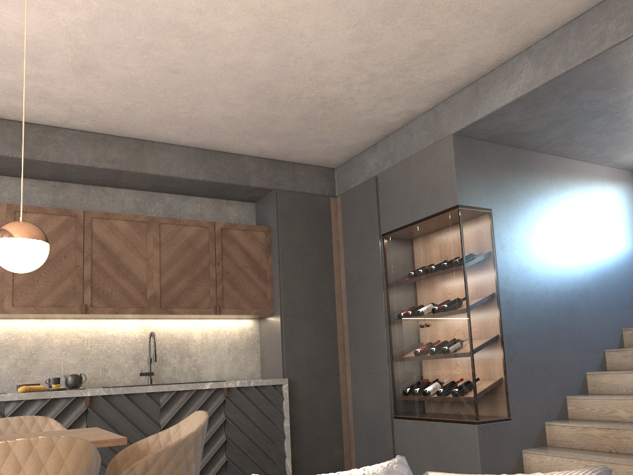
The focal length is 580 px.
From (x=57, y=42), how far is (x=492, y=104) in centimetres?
288

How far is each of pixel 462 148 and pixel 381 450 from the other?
264cm

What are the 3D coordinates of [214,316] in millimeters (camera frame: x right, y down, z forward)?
(-956, 743, 5433)

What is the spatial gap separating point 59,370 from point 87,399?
0.65 metres

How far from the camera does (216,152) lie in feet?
18.0

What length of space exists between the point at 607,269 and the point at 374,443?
259 centimetres

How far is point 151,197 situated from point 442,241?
2.76 metres

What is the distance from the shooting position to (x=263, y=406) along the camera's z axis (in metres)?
5.05

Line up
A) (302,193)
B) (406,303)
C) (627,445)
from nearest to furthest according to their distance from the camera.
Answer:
(627,445), (406,303), (302,193)

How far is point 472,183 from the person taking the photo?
4.57 m

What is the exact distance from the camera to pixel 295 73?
4187mm

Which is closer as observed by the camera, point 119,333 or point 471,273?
point 471,273

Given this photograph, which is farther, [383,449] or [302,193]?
[302,193]

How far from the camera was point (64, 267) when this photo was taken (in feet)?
15.5

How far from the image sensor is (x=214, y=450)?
4.73 m

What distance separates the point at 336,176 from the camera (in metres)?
6.07

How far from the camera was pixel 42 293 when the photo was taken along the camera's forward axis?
4608 mm

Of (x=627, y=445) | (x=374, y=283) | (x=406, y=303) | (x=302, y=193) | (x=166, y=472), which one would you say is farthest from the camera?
(x=302, y=193)

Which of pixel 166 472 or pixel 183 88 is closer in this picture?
pixel 166 472

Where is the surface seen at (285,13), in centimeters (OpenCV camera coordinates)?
(-18, -129, 351)

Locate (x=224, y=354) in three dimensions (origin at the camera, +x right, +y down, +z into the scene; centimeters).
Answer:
(-89, 112, 557)

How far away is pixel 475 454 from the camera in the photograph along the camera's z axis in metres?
4.06

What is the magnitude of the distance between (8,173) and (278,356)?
2781 mm
